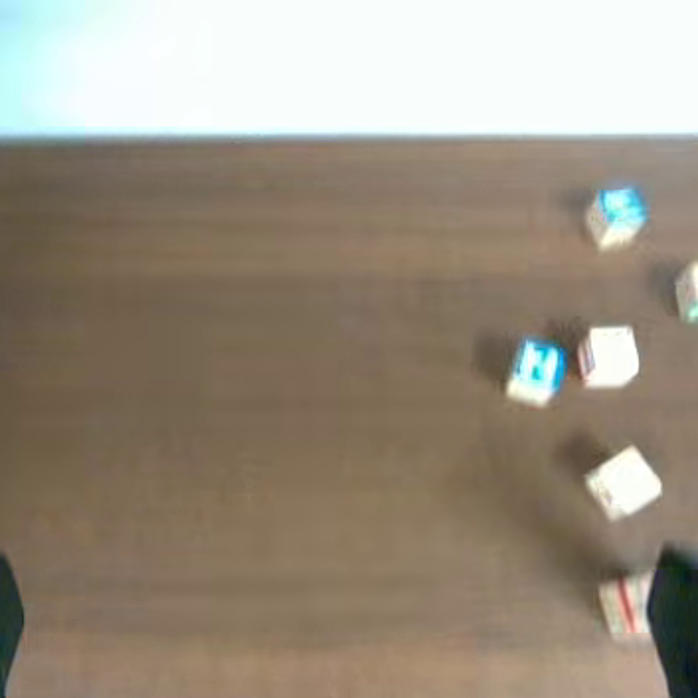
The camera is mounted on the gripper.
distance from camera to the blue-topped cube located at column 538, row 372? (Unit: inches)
It's roughly 17.6 in from the lens.
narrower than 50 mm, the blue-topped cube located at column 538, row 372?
yep
